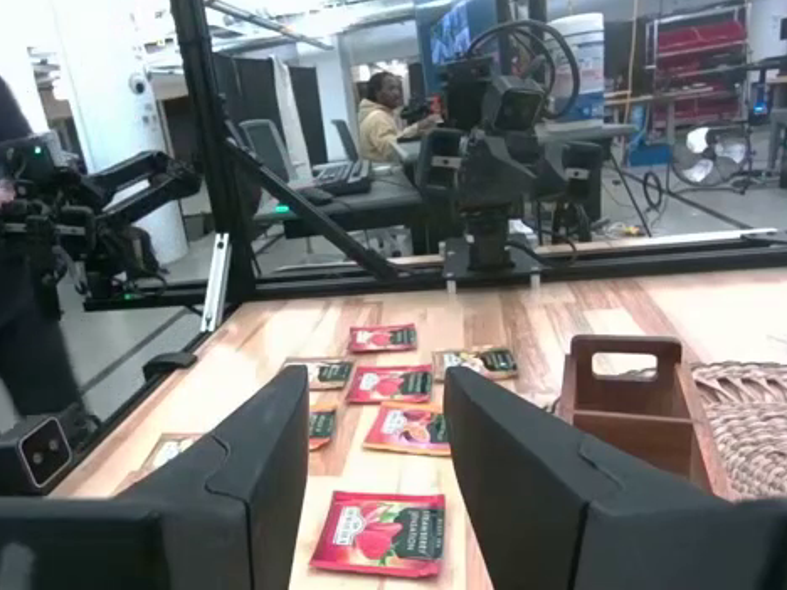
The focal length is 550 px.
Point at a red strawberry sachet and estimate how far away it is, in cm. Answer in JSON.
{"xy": [380, 538], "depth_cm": 32.9}
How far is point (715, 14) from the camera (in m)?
4.123
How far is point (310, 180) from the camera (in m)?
1.309
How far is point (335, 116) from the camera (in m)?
4.668
